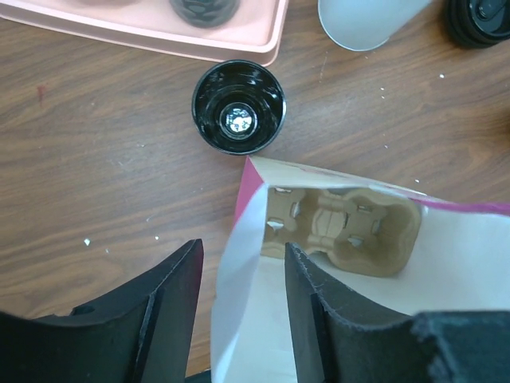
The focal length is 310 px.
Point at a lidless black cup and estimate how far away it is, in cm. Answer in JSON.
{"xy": [240, 105], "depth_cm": 38.0}
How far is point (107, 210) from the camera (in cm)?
39.1
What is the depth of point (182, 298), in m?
0.103
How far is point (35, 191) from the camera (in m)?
0.383
